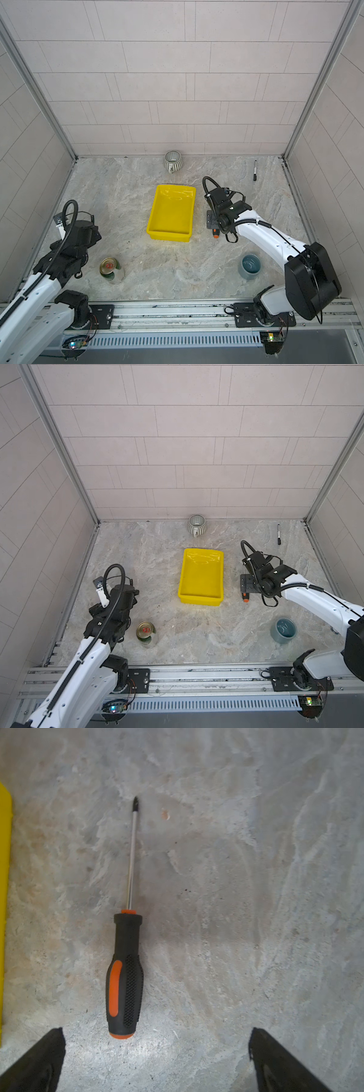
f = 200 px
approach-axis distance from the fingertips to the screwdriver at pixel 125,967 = 0.07 m
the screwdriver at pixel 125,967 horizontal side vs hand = left
